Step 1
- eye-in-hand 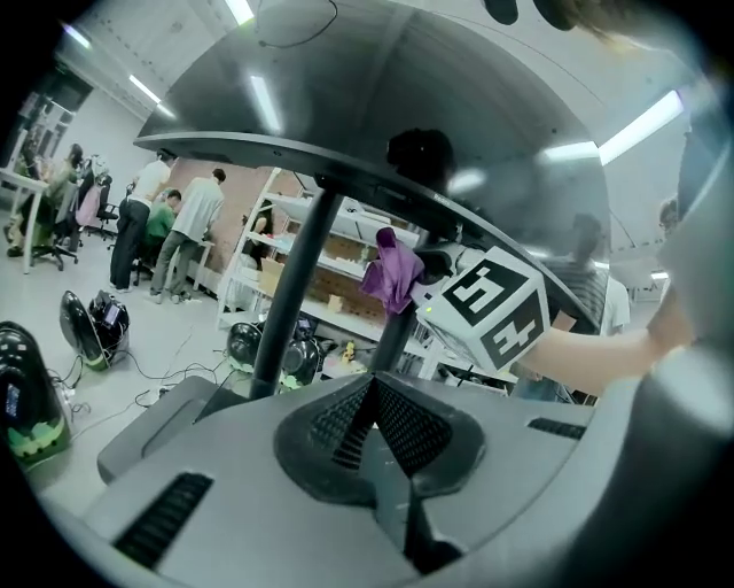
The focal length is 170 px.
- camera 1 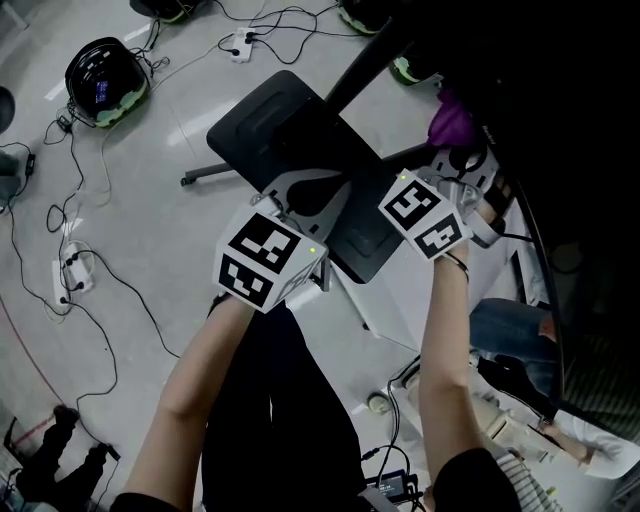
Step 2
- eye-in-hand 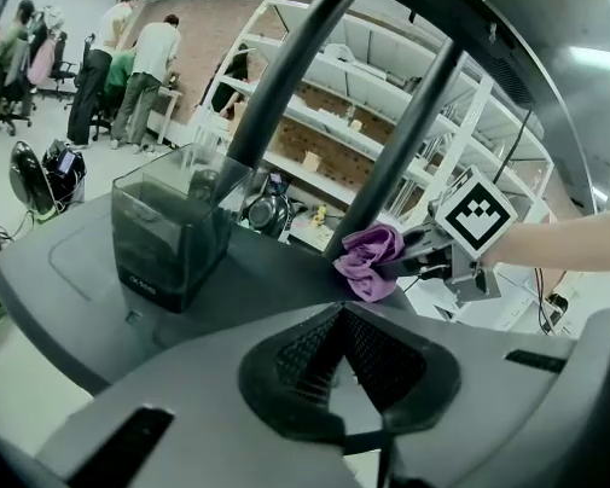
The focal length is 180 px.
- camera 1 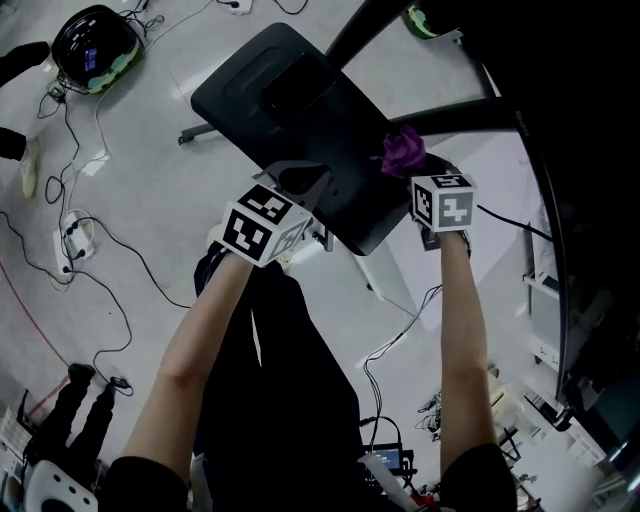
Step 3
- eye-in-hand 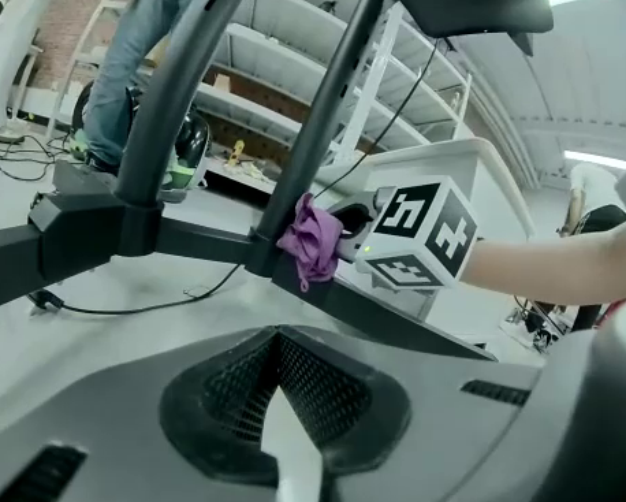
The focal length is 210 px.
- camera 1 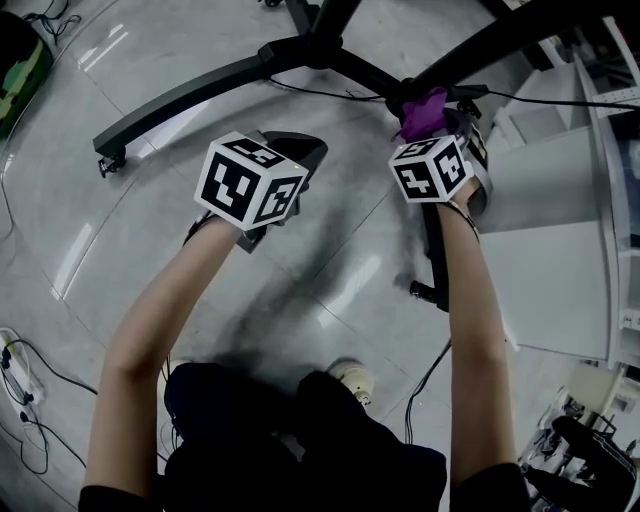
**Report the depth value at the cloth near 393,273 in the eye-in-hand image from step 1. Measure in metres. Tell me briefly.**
Maybe 0.216 metres.

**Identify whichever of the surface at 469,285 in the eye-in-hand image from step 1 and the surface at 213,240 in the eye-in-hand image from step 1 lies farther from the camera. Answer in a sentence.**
The surface at 213,240 in the eye-in-hand image from step 1 is further away.

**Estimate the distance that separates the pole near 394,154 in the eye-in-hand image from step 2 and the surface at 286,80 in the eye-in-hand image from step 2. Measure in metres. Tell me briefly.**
approx 0.187 metres

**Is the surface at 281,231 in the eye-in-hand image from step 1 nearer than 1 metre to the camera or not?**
No.

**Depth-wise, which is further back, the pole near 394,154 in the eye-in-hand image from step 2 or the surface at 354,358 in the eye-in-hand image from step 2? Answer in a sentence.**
The pole near 394,154 in the eye-in-hand image from step 2 is farther.

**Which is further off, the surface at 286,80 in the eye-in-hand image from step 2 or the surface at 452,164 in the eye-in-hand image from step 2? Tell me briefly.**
The surface at 452,164 in the eye-in-hand image from step 2.

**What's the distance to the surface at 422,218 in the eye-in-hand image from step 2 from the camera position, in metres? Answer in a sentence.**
It's about 1.148 metres away.

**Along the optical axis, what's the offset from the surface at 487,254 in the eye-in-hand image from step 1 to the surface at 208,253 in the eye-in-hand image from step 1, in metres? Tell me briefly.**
Close to 1.957 metres.

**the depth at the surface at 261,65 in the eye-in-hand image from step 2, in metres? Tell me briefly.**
Approximately 1.526 metres.

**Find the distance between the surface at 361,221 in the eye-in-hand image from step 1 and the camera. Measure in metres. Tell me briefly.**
Around 1.370 metres.

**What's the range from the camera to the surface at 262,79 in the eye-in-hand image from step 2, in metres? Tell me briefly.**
0.188 metres, roughly.

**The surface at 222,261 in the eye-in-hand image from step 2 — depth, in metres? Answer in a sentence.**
I'd estimate 0.203 metres.

